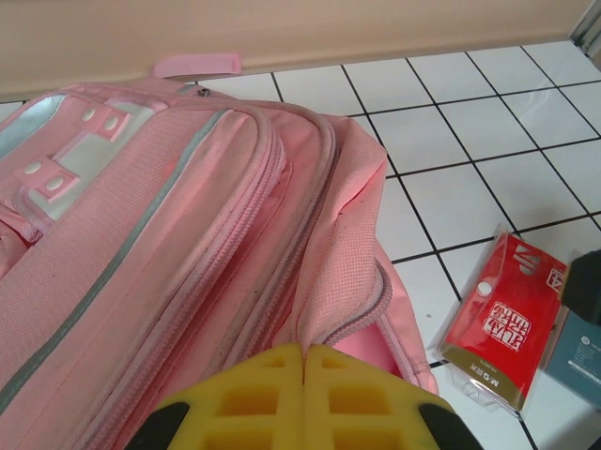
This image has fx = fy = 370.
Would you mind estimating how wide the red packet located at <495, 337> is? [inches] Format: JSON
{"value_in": 3.2}
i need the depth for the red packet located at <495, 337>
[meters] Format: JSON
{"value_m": 0.329}
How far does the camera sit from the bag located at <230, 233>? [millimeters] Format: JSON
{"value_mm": 147}
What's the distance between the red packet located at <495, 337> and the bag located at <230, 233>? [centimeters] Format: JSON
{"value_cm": 28.9}
